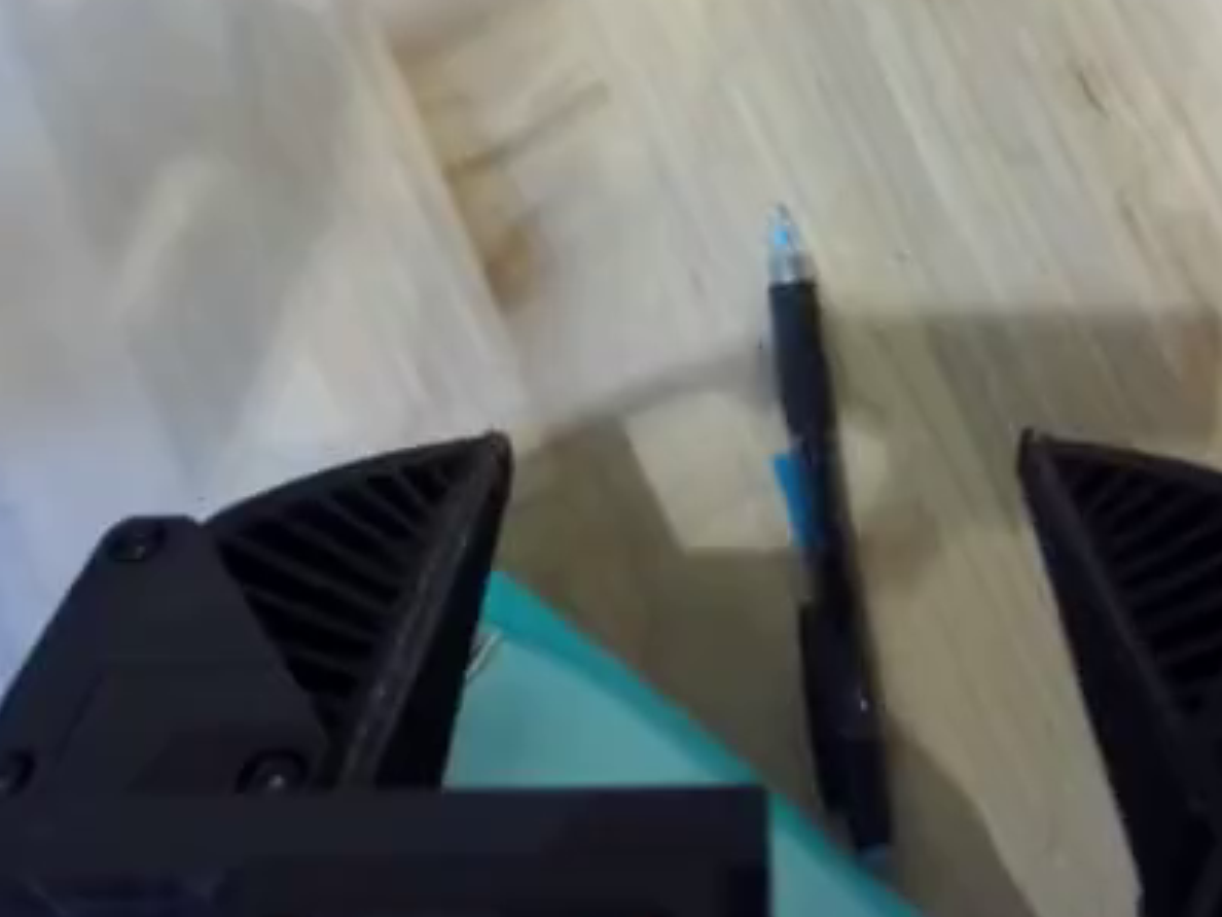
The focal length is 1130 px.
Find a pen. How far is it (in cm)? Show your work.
Pixel: (837, 677)
Edge pixels: (779, 208), (860, 854)
Span in the image = sqrt((860 - 779)^2 + (854 - 208)^2) = 651 px
Physical span: about 14.7 cm
Distance = focal length * physical span / span in the image = 1130 * 14.7 / 651 = 25.5 cm
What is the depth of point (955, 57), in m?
0.26
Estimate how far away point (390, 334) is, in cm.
27.5
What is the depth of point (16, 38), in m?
0.29
